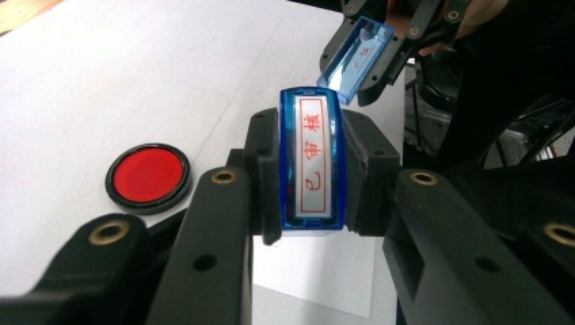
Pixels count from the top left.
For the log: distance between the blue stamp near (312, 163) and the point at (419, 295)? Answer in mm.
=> About 52 mm
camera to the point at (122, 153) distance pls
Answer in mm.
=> About 261 mm
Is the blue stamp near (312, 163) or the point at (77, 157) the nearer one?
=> The blue stamp near (312, 163)
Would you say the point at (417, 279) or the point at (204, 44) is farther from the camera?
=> The point at (204, 44)
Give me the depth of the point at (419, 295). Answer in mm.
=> About 66 mm
